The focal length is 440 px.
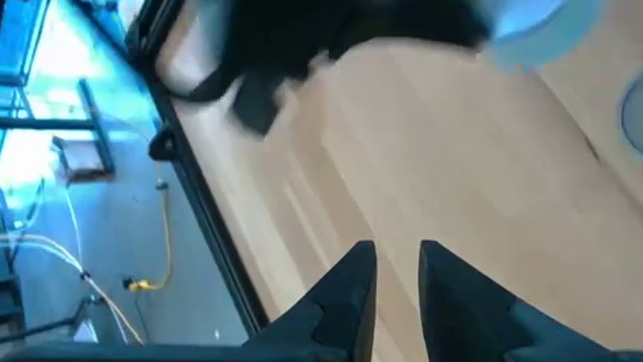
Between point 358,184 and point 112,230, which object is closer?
point 358,184

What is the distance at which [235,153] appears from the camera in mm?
676

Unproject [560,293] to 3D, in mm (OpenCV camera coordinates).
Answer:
(211, 99, 371)

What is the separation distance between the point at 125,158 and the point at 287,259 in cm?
259.0

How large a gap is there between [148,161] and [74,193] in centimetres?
119.3

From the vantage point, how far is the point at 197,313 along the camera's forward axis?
2437mm

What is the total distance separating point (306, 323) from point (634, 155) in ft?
1.049

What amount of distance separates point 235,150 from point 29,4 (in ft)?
11.778

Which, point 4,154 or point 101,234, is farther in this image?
point 4,154

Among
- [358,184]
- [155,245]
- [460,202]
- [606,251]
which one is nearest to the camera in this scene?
[606,251]

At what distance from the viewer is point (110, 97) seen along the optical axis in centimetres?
299.0

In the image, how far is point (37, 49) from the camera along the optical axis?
12.339 ft

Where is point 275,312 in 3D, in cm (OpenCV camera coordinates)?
(-6.5, 18.9, 63.9)

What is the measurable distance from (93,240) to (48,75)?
142.6cm

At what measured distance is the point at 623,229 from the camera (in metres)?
0.335

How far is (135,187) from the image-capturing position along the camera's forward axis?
283.5cm

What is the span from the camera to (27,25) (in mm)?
3491

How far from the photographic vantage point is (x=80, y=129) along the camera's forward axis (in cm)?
308.4

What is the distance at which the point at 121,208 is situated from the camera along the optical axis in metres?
2.980

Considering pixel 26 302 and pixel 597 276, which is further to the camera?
pixel 26 302

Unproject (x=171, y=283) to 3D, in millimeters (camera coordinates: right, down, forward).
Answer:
(-856, 593, 2599)

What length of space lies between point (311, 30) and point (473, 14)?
7.7 centimetres

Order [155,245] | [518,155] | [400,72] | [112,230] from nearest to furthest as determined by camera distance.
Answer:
[518,155] → [400,72] → [155,245] → [112,230]
